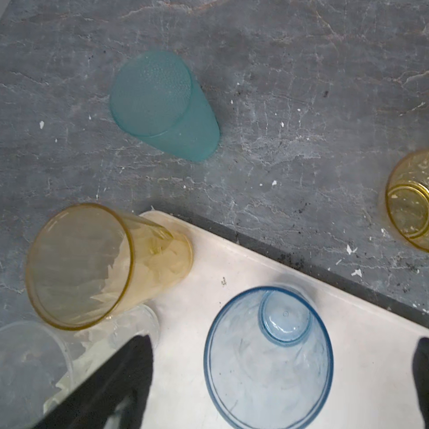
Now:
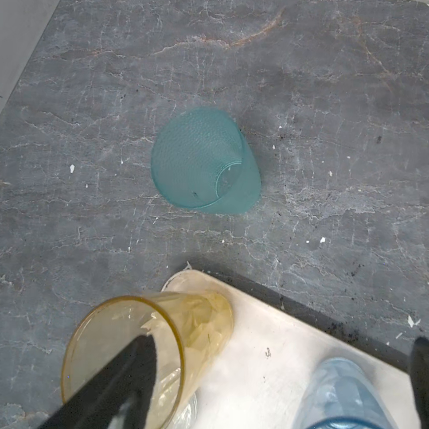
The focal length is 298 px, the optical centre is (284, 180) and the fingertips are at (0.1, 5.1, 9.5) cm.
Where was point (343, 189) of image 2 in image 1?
[293, 137]
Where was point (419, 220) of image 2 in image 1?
[358, 163]
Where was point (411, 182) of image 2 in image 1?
[352, 131]
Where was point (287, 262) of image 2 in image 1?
[242, 203]
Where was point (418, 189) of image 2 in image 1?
[358, 136]
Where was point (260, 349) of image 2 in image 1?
[217, 278]
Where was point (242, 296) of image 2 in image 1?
[201, 233]
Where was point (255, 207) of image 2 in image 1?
[213, 155]
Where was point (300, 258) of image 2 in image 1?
[254, 199]
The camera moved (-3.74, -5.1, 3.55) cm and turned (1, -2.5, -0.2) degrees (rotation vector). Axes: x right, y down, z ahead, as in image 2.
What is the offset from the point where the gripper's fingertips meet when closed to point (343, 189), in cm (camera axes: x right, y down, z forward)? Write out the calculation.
In image 1: (293, 137)
Lens distortion: small, but non-square pixels can throw off triangulation
Estimated depth: about 32.8 cm
Right of the camera = (x - centre x) * depth / focal length = (343 - 284) * 32.8 / 298 = 6.5 cm
Down from the camera = (y - centre y) * depth / focal length = (189 - 180) * 32.8 / 298 = 1.0 cm
Offset = (right, down, depth) - fingertips = (6.5, 1.0, 32.8) - (0.1, 5.1, 9.5) = (6.4, -4.1, 23.3) cm
Would the fingertips close on that exact spot? no
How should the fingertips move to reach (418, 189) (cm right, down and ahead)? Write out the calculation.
In image 1: (358, 136)
Lens distortion: small, but non-square pixels can throw off triangulation
Estimated depth: about 31.6 cm
Right of the camera: about 14.2 cm
Down from the camera: about 0.8 cm
Offset = (right, down, depth) - fingertips = (14.2, 0.8, 31.6) - (0.1, 5.1, 9.5) = (14.1, -4.3, 22.1) cm
Would the fingertips close on that exact spot? no
